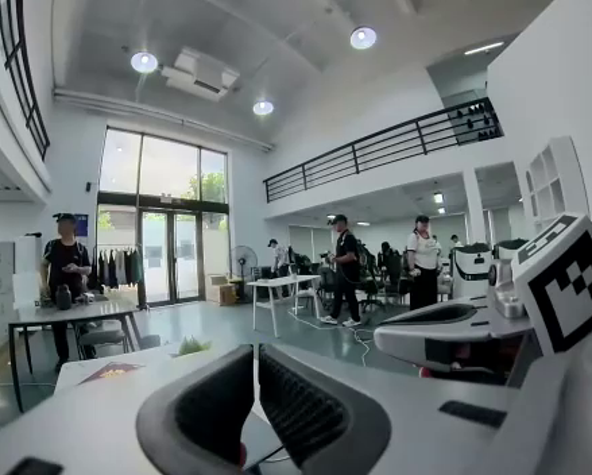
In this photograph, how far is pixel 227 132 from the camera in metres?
5.231

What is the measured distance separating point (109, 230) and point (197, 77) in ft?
12.455

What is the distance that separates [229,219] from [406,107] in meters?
5.317

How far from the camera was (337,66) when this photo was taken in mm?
4805

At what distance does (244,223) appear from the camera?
583.8 centimetres

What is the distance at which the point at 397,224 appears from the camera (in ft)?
23.184

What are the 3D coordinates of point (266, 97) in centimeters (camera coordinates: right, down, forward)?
(-74.5, -422.1, 546.0)

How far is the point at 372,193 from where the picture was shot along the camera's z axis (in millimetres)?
4669

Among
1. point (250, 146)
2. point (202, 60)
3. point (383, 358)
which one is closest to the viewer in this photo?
point (383, 358)

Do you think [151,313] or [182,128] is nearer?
[151,313]

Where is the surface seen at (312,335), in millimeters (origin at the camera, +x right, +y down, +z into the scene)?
(270, 1422, 2850)

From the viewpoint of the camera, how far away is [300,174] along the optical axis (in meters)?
5.792

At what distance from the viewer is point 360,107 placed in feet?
15.321

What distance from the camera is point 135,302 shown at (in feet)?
11.706

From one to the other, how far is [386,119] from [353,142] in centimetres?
92.6

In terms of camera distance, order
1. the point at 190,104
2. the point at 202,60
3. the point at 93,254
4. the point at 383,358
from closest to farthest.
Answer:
the point at 383,358 → the point at 93,254 → the point at 202,60 → the point at 190,104

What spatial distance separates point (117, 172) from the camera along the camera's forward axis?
3.494m

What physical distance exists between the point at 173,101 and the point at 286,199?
161.29 inches

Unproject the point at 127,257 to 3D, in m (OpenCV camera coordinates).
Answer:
(-3.421, 0.402, 3.298)

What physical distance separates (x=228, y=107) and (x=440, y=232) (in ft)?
26.663

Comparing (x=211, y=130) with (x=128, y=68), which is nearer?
(x=128, y=68)

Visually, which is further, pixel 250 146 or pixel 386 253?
pixel 250 146

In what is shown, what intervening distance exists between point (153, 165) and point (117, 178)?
0.969 m
